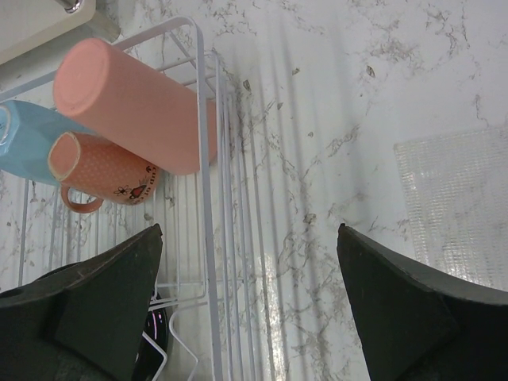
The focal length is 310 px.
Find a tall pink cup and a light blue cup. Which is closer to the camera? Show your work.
Tall pink cup: pixel (106, 90), depth: about 20.6 cm
Light blue cup: pixel (30, 127), depth: about 28.1 cm
Depths: 20.6 < 28.1
Closer to the camera: tall pink cup
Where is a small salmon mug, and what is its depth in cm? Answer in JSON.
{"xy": [87, 163], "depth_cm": 26.9}
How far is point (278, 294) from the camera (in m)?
0.293
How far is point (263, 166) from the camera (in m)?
0.320
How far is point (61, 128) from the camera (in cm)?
30.2
